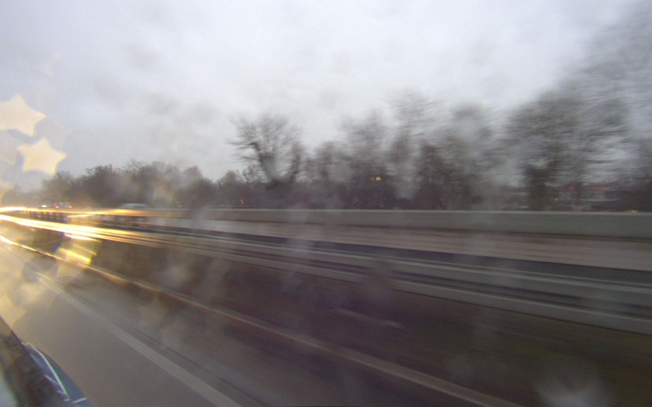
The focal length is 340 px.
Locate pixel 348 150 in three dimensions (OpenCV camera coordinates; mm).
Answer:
(1914, -3513, 23551)

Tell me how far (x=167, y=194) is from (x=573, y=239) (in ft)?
227

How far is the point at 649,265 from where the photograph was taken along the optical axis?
2702 mm

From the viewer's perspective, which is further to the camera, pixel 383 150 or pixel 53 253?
pixel 383 150

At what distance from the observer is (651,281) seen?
271 centimetres

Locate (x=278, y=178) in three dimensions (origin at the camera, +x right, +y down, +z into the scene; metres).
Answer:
(-3.78, -2.08, 30.40)

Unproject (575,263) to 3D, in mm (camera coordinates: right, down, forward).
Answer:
(2382, 556, 3173)

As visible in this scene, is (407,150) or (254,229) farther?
(407,150)

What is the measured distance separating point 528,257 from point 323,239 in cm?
248

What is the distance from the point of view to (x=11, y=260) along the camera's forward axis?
992cm

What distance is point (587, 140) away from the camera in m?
21.9

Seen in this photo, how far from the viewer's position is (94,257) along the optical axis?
30.5 feet

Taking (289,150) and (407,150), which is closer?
(407,150)

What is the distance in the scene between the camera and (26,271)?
796 cm

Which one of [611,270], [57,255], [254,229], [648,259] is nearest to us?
[648,259]

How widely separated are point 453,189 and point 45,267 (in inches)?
986

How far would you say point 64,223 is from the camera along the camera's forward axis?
14.6 m

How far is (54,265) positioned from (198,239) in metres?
5.06

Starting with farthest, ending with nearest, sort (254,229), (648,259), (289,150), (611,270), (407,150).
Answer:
(289,150) > (407,150) > (254,229) > (611,270) > (648,259)

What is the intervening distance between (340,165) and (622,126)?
51.8 ft

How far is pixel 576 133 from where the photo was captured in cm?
2145

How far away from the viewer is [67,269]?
27.4 ft

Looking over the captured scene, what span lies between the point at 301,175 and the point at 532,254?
33.0m
